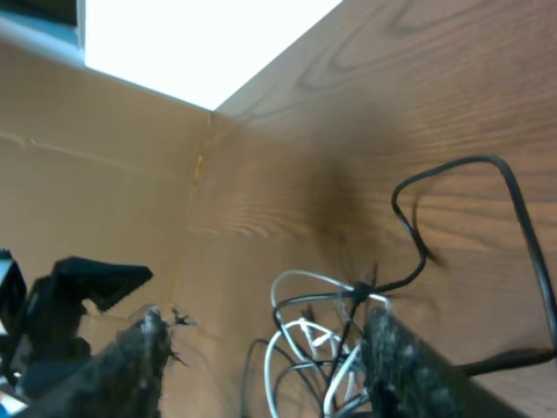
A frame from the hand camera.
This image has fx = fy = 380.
In camera coordinates, the point at x=243, y=20 has a depth of 25.0 inches.
In camera coordinates, the point at x=190, y=343 has a depth of 30.3 inches.
In camera coordinates, the point at x=237, y=103 has a depth of 34.5 inches.
In camera coordinates, the point at x=489, y=200 has a depth of 11.0 inches.
In camera coordinates, the point at x=181, y=181 has a depth of 40.3 inches.
In camera coordinates, the point at x=412, y=202 has a depth of 13.5 inches.
Seen from the camera, the point at x=526, y=305 lies at a depth of 9.6 inches.
Between the point at x=243, y=20 and the point at x=237, y=103, the distance is 10.1 inches.
